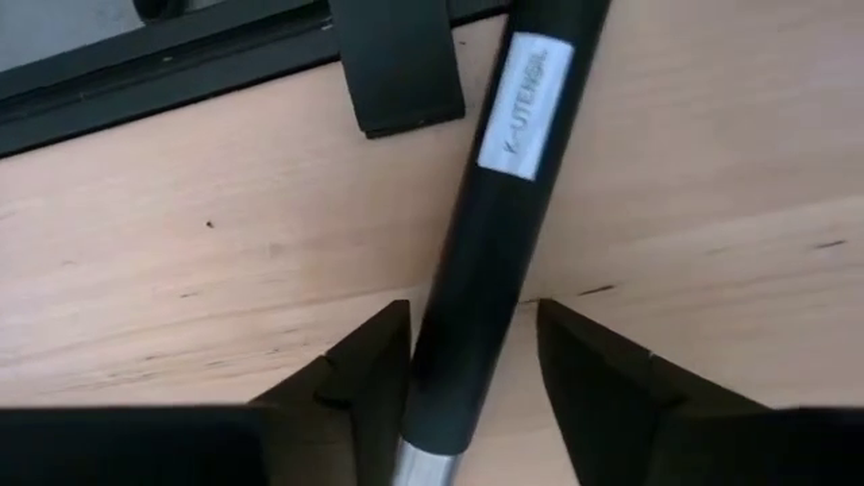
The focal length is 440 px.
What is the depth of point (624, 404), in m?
0.065
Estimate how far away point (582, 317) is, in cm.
9.1
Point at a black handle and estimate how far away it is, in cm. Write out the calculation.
Pixel: (554, 26)
Endpoints: (456, 207), (537, 231)
Size in the image = √((537 - 456)² + (231 - 207)²) = 84 px
True size ≈ 1.9 cm
Depth = focal length × true size / size in the image = 440 × 1.9 / 84 = 10.0 cm
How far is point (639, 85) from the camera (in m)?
0.102
